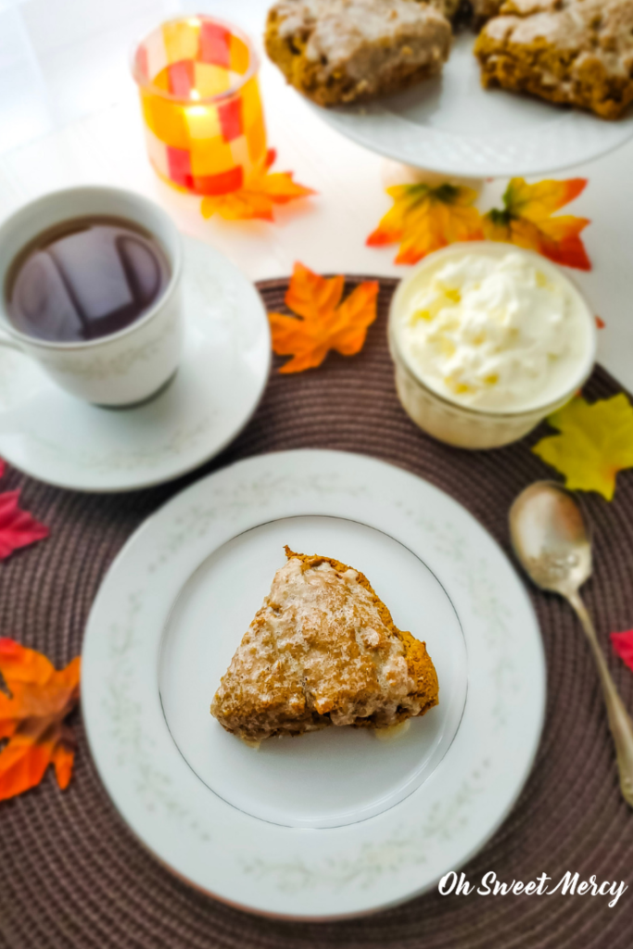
Work out how far the triangular scone at pixel (322, 659) is from the camera's viewpoint. Give it in cm. Answer in JSON.
Answer: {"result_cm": 38.7}
Work out how far the whipped cream in bowl at pixel (487, 342) is from the camera's viewpoint. Give it in cm. Answer in JSON.
Answer: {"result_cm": 47.7}
Work out how far the white ceramic bowl at pixel (463, 416) is from the camera's viewpoint. Give it in cm. Answer in JSON.
Answer: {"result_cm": 47.7}
Work out how far the white dinner plate at pixel (328, 778) is from the camera's viewpoint. Give it in cm. Answer in JSON.
Answer: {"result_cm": 40.4}
